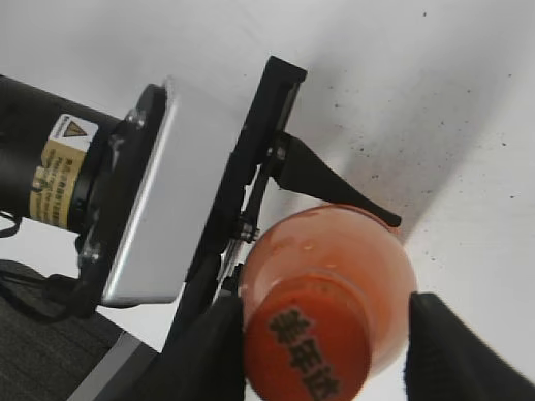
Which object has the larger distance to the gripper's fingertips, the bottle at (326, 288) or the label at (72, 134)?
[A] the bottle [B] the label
B
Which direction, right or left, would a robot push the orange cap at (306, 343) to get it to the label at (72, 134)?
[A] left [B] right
A
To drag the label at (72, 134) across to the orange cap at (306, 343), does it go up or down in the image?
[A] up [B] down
B
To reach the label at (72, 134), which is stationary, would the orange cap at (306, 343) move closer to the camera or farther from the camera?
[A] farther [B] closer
A
